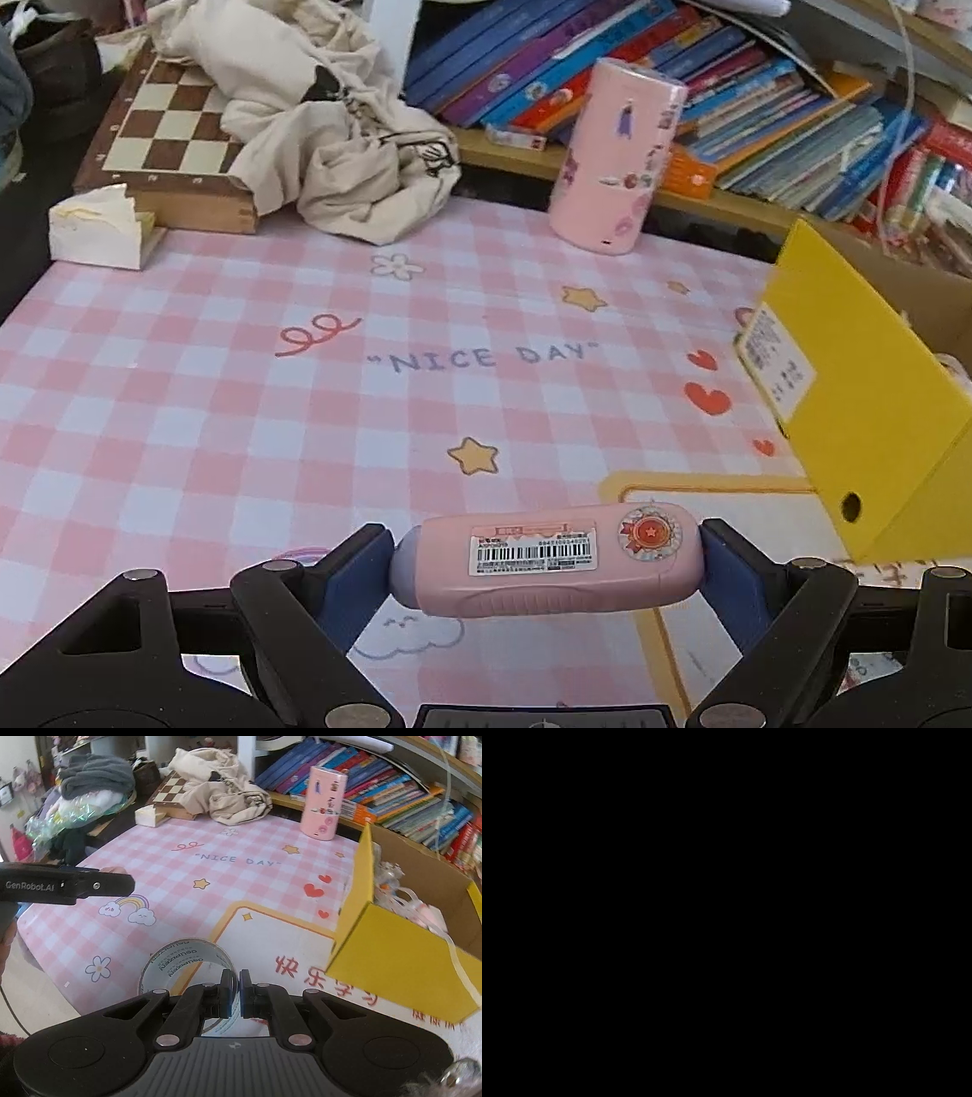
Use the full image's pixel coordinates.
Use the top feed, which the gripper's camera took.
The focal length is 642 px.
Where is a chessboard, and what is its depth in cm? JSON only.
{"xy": [161, 131], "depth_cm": 39.2}
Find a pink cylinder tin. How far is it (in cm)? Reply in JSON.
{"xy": [619, 156], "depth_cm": 51.3}
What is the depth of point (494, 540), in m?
0.133
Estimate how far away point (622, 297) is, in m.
0.512
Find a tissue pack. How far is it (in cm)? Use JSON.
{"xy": [101, 230], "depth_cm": 34.3}
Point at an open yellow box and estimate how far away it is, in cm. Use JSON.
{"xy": [889, 404], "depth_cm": 32.5}
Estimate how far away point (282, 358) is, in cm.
34.2
